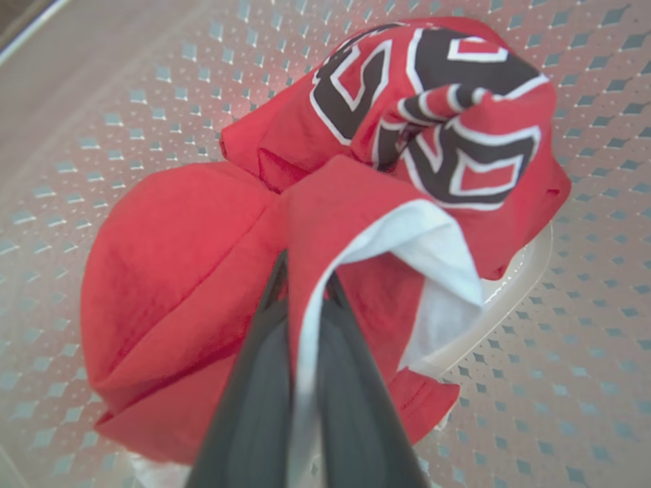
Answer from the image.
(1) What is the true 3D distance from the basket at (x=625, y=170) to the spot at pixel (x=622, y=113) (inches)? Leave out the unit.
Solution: 1.1
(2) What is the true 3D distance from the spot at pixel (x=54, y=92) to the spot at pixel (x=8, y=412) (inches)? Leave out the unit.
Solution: 4.5
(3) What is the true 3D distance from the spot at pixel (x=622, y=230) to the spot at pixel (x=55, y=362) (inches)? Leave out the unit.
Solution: 10.6
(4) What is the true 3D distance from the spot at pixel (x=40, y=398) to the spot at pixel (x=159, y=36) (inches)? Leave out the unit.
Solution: 5.7
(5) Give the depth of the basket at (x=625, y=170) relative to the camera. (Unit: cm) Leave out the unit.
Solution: 15.7
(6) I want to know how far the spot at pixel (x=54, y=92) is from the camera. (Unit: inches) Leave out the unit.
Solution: 3.9
